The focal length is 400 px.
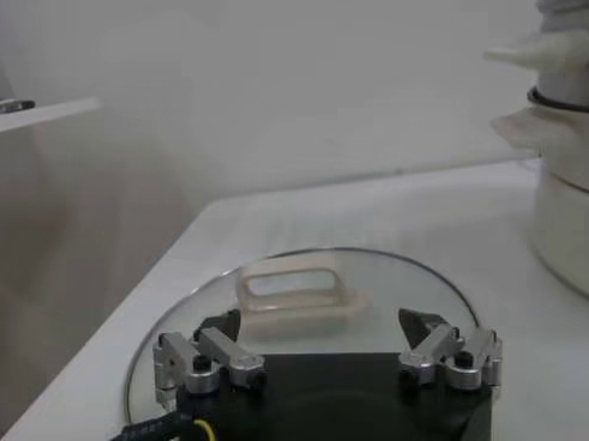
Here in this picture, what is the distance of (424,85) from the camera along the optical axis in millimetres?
608

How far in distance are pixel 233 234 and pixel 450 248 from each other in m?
0.287

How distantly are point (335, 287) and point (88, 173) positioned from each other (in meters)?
0.620

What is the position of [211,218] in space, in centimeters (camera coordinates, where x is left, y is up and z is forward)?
(13.2, 0.3, 63.4)

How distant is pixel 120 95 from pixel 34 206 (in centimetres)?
30.8

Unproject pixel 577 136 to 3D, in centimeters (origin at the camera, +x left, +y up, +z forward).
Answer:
(-19.7, 5.9, 26.9)

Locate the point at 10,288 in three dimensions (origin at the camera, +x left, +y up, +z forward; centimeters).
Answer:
(63.3, -15.1, 87.6)

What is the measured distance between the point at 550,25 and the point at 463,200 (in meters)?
0.264

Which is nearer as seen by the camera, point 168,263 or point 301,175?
point 168,263

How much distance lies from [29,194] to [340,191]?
609 mm

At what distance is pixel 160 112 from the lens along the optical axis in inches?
26.70

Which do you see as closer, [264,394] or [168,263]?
[264,394]

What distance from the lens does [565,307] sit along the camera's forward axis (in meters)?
0.300

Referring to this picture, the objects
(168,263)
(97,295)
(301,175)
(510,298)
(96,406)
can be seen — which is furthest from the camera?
(97,295)

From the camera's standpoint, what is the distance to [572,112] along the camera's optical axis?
263 millimetres

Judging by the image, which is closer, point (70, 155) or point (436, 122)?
point (436, 122)

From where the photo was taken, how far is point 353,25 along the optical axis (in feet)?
1.928

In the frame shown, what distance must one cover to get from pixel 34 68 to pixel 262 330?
0.642 metres

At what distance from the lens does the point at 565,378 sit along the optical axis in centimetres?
24.4

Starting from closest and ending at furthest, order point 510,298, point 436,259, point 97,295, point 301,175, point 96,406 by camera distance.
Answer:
point 96,406 → point 510,298 → point 436,259 → point 301,175 → point 97,295

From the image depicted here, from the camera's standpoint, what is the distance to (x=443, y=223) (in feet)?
1.546

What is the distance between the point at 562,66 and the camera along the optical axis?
0.257 metres

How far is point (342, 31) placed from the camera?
59.3 cm
